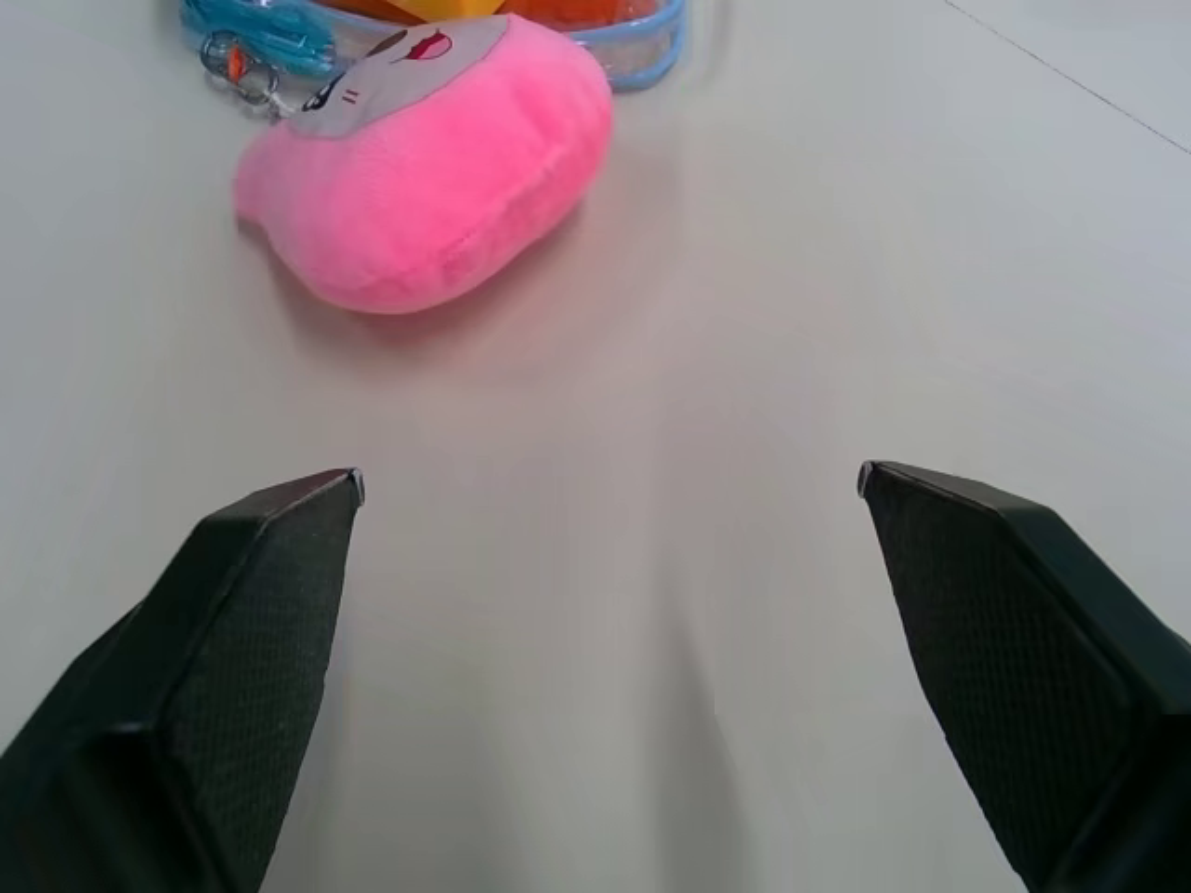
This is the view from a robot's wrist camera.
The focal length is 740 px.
**Question:** What's the span of the pink plush toy along its longest direction? Use metres. Roughly is fine.
**Answer:** approx. 0.10 m

**Question:** Please work out how wide the pink plush toy is. Use metres. Roughly is fine.
**Answer:** approx. 0.06 m

**Question:** Depth reading at the pink plush toy? Use metres. Roughly is fine.
**Answer:** approx. 0.17 m

